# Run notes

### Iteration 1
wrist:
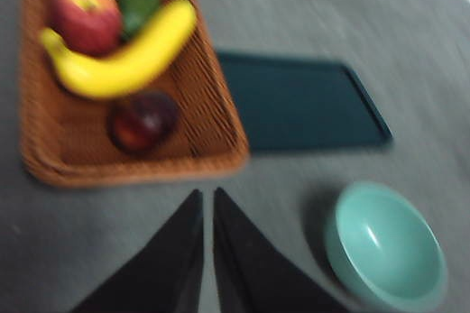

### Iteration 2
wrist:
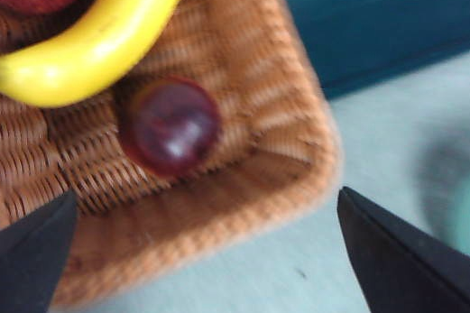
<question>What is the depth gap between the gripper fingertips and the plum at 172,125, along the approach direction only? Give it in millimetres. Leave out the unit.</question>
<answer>100</answer>
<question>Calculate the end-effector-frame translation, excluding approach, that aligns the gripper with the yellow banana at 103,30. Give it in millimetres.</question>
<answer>left: 63, up: 26</answer>
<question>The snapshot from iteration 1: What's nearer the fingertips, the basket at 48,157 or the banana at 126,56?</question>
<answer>basket</answer>
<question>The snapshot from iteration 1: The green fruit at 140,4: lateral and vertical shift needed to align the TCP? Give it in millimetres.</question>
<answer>left: 78, up: 14</answer>
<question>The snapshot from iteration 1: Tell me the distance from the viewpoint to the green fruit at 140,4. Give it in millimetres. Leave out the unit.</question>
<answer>459</answer>
